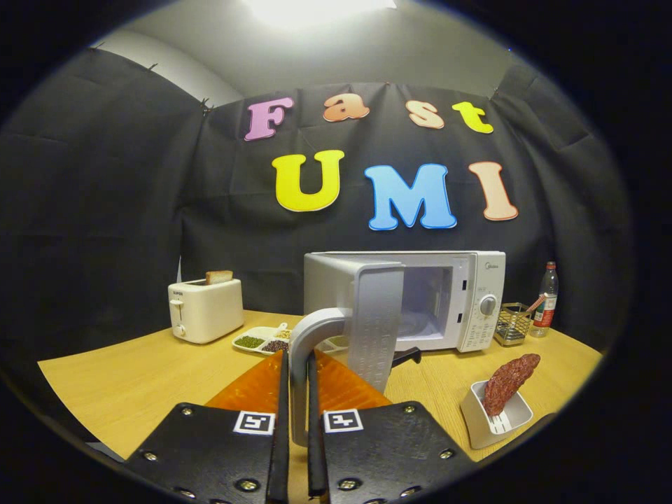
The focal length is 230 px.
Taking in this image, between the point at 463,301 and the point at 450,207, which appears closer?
the point at 463,301

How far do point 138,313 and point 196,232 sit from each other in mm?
505

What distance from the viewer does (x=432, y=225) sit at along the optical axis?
823 millimetres

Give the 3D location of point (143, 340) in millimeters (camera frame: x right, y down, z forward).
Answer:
(-516, 279, 414)

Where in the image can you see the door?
(376, 322)

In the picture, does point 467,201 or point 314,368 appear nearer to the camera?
point 314,368

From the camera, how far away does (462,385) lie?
0.923 feet

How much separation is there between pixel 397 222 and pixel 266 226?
52.8 centimetres

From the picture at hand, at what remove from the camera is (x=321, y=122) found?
955 mm

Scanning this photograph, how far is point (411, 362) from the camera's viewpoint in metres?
0.395

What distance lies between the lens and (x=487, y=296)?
0.373 m

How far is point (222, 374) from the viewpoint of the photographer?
1.096ft

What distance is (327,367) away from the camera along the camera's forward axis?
0.112 meters

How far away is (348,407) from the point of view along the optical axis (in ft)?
0.243

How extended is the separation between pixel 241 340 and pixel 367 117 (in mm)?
1155

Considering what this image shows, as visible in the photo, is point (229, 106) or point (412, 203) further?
point (229, 106)

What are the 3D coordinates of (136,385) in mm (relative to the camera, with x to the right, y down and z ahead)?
(-344, 278, 219)

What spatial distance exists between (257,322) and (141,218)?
2.264 feet

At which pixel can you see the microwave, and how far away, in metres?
(446, 293), 0.451 metres
